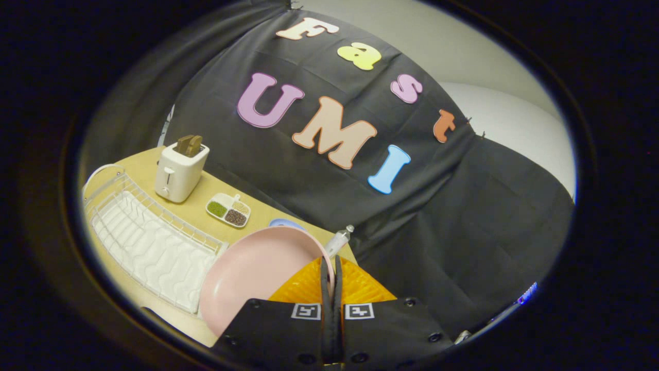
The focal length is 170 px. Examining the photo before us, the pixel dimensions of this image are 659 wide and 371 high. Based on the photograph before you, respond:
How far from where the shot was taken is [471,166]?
2.785 ft

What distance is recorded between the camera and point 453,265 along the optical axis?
0.666m

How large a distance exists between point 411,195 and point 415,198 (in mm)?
54

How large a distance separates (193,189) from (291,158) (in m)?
0.484

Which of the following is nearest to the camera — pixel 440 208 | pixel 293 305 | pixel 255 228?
pixel 293 305

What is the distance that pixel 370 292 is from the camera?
7.9 cm

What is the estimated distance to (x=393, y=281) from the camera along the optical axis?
0.898 m

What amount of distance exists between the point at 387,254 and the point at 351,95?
114.7 cm

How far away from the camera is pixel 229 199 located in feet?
1.963

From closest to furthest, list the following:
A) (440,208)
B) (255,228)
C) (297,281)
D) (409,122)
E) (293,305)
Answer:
(293,305), (297,281), (255,228), (409,122), (440,208)

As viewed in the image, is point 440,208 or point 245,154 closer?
point 245,154

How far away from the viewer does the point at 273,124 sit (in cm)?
70.8

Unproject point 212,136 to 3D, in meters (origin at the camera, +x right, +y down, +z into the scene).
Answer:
(-0.605, -0.325, 0.654)

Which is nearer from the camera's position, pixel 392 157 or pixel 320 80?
pixel 320 80

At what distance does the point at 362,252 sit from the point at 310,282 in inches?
41.79

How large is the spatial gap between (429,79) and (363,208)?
3.596 feet

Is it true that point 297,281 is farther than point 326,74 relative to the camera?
No

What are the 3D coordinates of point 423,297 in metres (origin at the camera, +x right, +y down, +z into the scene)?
(0.530, 0.697, 0.674)

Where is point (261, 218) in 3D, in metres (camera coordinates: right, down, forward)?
(-0.288, 0.122, 0.640)

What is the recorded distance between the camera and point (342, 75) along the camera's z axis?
0.659 metres

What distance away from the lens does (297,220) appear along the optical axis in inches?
31.33

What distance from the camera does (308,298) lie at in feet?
0.249

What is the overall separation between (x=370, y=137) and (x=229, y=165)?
2.443ft
